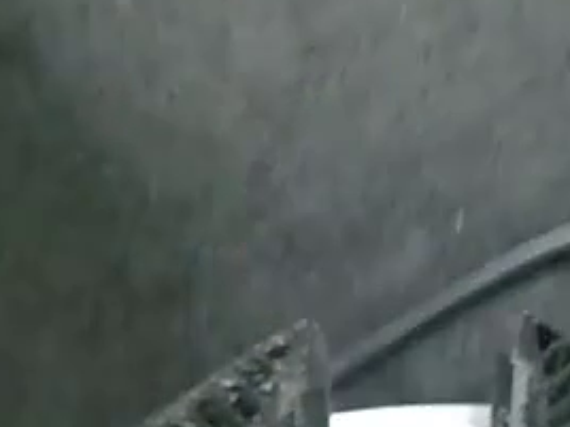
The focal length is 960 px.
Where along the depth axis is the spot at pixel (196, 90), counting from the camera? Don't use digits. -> Six inches.
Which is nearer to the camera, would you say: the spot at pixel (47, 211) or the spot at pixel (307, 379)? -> The spot at pixel (307, 379).
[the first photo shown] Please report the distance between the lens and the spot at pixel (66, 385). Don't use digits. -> Six inches.
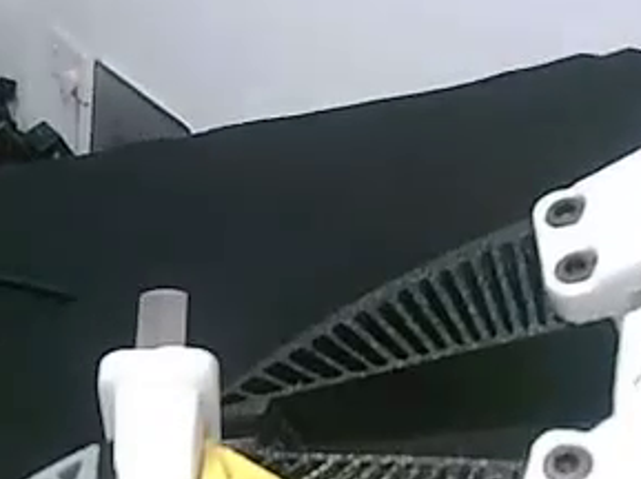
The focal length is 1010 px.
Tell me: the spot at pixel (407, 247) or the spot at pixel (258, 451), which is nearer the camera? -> The spot at pixel (258, 451).
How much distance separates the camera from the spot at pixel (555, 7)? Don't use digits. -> Thirty-two inches.
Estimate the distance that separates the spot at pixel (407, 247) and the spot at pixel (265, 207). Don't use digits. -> Three inches.
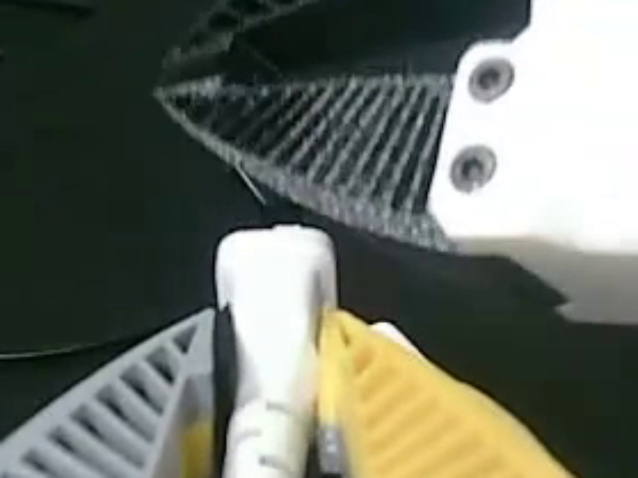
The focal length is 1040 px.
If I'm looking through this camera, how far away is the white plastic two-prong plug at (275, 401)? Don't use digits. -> Five inches.
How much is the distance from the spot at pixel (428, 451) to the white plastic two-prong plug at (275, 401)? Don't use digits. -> One inch.
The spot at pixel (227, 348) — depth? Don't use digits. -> Five inches.
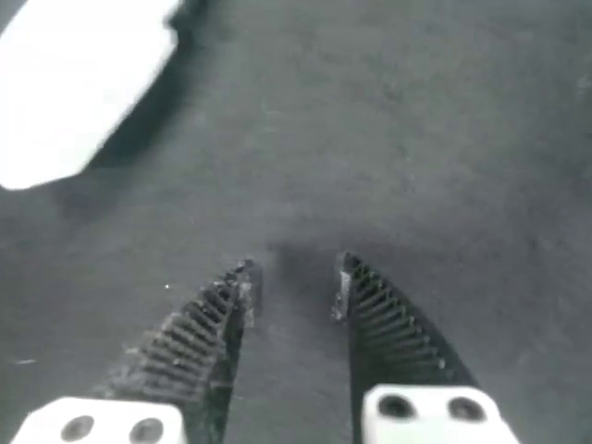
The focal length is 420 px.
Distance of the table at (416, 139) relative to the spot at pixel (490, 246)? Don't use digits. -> Two inches.
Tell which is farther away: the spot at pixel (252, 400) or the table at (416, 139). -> The spot at pixel (252, 400).
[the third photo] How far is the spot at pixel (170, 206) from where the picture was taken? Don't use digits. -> Fifteen inches.
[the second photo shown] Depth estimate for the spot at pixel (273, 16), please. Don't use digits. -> Forty-two inches.
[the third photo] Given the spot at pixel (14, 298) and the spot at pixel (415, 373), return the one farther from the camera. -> The spot at pixel (14, 298).
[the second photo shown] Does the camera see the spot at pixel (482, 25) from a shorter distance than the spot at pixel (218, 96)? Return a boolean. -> True
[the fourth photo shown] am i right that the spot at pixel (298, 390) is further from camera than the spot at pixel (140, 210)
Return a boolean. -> True
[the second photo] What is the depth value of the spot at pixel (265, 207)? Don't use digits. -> Twenty-one inches.
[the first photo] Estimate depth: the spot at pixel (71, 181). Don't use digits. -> Six inches.
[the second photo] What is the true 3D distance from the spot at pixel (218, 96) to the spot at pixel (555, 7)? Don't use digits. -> Nineteen inches.
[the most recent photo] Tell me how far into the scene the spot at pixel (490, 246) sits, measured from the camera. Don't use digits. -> Five inches.
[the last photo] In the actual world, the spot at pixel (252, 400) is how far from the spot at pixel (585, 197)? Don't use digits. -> Five inches.
